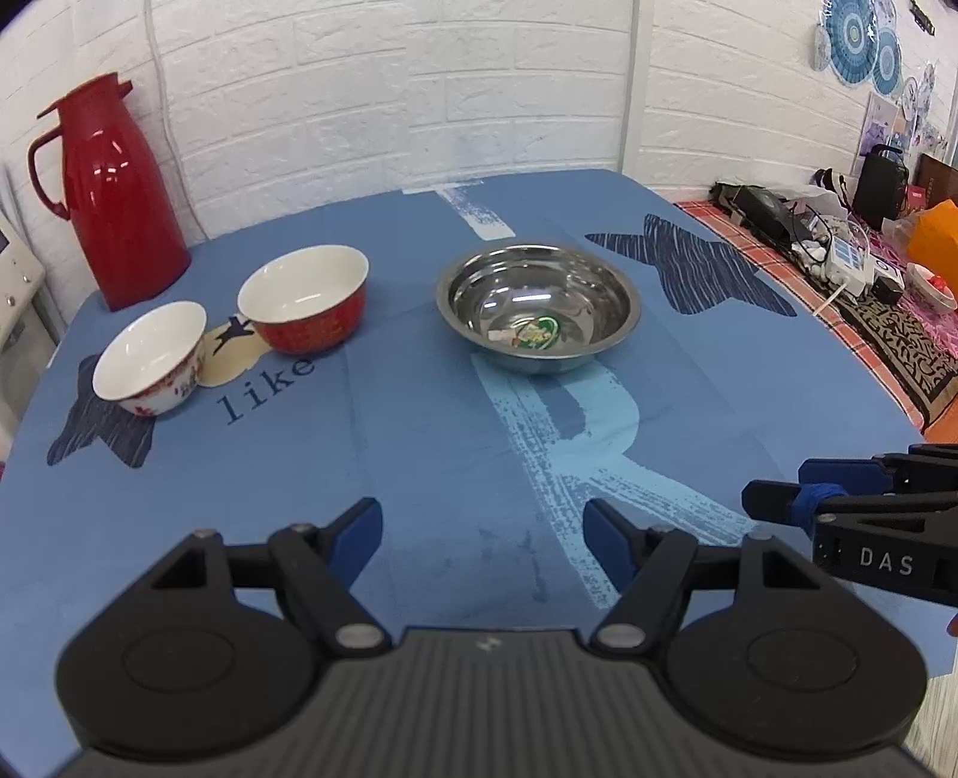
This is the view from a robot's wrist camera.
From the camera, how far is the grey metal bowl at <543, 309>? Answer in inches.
14.4 in
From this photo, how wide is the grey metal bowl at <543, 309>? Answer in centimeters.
14.4 cm
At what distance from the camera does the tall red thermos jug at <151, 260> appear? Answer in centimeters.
40.7 cm
